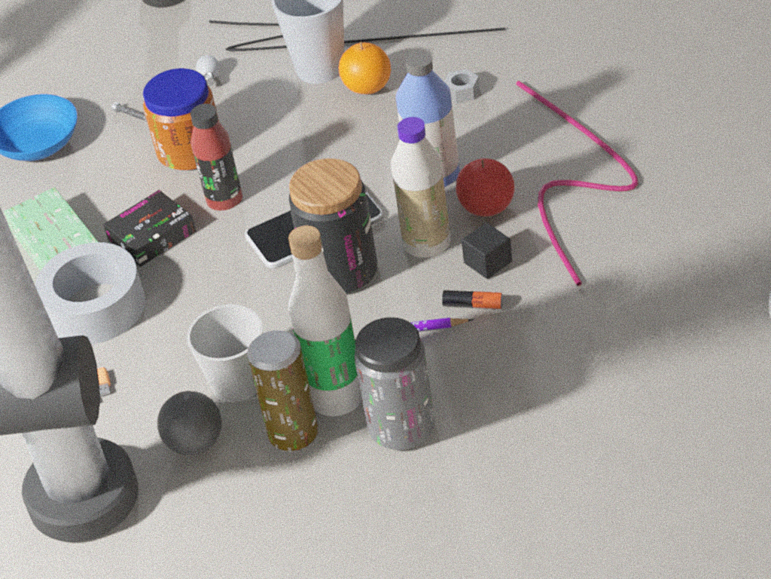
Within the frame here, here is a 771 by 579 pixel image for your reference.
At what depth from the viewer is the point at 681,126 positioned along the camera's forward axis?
2060 mm

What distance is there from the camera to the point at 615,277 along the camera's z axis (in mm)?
1896

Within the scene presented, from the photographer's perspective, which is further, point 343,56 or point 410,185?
point 343,56

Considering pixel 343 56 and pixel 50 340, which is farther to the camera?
pixel 343 56

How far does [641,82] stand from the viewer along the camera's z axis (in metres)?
2.126

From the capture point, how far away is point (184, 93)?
6.731 feet

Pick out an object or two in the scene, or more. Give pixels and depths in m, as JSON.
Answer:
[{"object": "nut", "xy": [462, 85], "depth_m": 2.160}]

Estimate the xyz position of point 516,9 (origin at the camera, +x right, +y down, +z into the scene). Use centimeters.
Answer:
(17.3, -36.8, 226.2)

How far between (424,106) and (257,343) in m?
0.396

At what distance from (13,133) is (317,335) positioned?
26.39 inches

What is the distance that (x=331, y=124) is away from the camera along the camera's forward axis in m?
2.138

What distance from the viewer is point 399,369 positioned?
1.671 m

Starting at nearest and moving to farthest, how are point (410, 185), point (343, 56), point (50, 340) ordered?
point (50, 340)
point (410, 185)
point (343, 56)

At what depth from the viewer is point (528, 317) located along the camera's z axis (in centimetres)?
186.7

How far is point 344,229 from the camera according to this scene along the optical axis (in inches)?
72.97

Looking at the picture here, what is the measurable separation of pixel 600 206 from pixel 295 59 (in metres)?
0.458

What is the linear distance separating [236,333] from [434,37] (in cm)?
59.1

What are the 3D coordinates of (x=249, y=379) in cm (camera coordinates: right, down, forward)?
(-14.3, 9.5, 180.7)
